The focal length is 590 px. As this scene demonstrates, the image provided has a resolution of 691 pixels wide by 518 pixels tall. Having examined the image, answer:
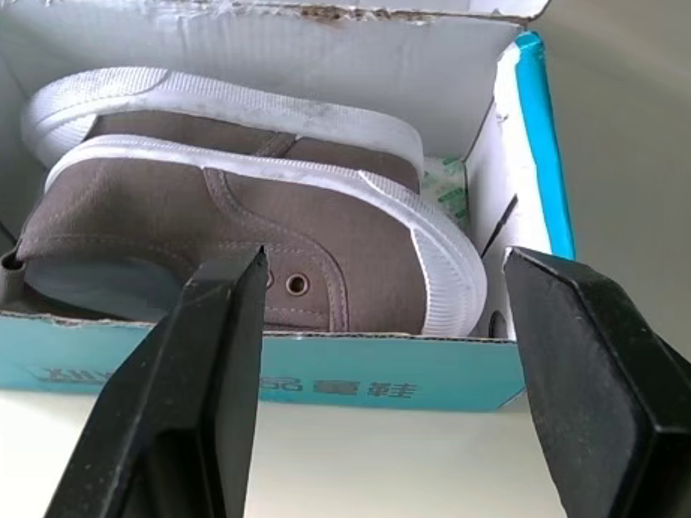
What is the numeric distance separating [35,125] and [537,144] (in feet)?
0.530

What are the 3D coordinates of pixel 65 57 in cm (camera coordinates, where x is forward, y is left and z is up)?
(20.5, 10.0, 7.2)

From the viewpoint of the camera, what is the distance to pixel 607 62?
277 mm

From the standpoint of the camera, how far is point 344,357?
0.158 meters

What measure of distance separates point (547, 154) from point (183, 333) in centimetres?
13.2

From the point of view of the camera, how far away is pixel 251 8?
189 mm

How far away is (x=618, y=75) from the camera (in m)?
0.273

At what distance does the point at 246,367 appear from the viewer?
0.260 ft

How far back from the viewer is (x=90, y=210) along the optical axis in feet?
0.543

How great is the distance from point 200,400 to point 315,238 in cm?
11.5

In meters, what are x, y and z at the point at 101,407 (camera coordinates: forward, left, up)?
(0.064, 0.027, -0.016)

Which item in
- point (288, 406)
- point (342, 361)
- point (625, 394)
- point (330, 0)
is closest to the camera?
point (625, 394)

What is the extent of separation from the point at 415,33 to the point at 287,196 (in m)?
0.072

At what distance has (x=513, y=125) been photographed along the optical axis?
0.600 ft

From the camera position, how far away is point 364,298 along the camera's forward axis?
174mm

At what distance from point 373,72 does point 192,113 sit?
0.214ft

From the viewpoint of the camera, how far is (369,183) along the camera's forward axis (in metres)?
0.176

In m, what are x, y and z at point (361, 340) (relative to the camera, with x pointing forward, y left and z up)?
(0.143, -0.004, -0.020)

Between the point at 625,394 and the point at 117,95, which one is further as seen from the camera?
the point at 117,95

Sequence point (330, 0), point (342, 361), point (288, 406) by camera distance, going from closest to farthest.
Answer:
point (342, 361) → point (288, 406) → point (330, 0)

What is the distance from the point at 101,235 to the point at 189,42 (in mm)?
78

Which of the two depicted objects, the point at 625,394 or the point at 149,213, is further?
the point at 149,213

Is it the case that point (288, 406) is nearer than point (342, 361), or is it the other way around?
point (342, 361)
